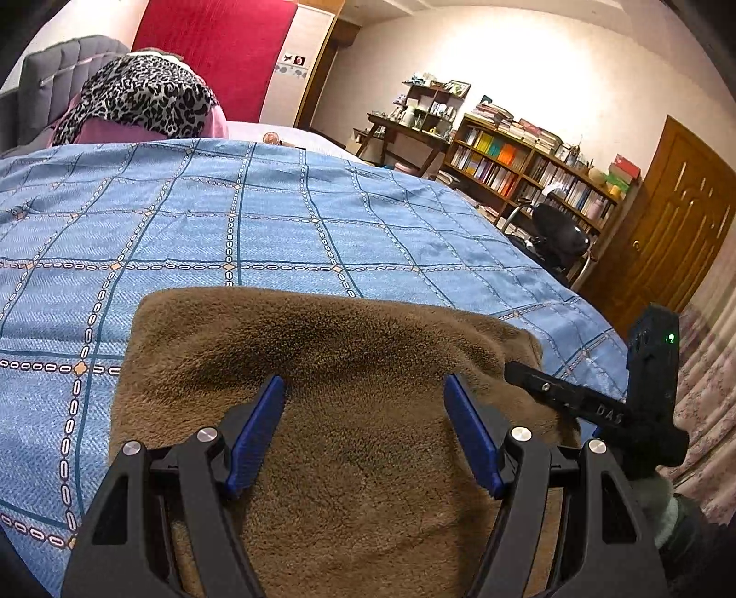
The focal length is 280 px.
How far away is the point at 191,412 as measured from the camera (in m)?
0.100

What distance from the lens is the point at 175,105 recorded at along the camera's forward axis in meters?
0.608

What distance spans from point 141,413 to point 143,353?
2.9 cm

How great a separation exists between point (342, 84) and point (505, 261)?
17.139 feet

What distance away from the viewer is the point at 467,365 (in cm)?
16.2

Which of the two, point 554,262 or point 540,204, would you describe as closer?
point 554,262

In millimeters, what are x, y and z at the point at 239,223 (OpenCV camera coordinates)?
(-167, -107, 345)

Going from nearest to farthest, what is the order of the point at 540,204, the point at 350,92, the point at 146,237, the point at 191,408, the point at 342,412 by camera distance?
1. the point at 191,408
2. the point at 342,412
3. the point at 146,237
4. the point at 540,204
5. the point at 350,92

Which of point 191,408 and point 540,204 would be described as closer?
point 191,408

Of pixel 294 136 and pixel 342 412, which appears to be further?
pixel 294 136

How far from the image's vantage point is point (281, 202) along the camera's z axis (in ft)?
1.440

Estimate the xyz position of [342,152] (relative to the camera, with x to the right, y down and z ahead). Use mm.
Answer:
(-161, -1146, 1921)

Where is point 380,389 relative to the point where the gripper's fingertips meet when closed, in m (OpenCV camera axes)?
(0.009, 0.010, 0.012)

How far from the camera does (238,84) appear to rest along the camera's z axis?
7.317 feet

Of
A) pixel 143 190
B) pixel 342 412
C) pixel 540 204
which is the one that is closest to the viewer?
pixel 342 412

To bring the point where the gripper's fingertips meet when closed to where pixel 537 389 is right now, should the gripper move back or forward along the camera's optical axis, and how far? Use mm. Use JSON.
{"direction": "forward", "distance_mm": 32}

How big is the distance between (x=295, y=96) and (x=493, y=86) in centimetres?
249.3

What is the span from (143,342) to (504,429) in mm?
155

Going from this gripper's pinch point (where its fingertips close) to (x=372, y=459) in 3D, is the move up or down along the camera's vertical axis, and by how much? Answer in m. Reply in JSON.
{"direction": "down", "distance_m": 0.036}

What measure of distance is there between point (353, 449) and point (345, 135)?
4.812 meters

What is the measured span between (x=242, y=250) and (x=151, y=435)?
254 millimetres

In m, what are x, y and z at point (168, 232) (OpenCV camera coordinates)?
(-0.237, -0.086, 0.276)

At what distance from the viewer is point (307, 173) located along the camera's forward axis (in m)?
0.554

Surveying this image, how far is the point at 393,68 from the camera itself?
117.37 inches

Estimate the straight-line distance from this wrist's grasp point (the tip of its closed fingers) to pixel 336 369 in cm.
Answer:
1.5

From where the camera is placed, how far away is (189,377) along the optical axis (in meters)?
0.105

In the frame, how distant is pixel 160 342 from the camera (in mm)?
107
